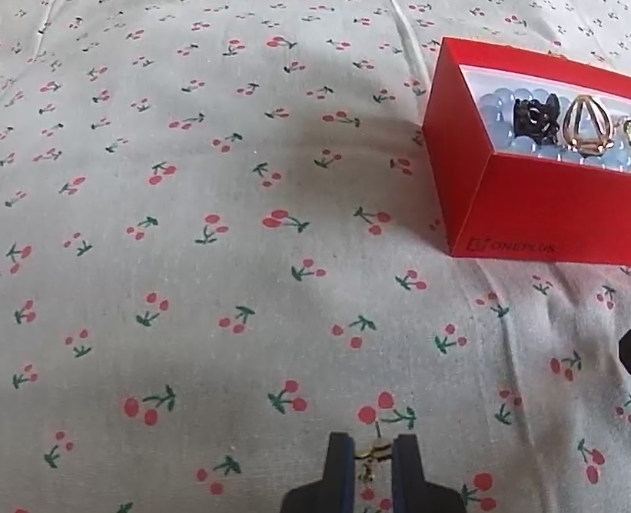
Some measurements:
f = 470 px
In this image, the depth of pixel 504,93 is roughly 20.0 cm.
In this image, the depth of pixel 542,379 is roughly 15.5 cm.
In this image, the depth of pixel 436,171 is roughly 21.6 cm.
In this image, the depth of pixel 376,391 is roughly 15.0 cm.
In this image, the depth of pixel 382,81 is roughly 26.0 cm.
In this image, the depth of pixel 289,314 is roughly 16.5 cm.
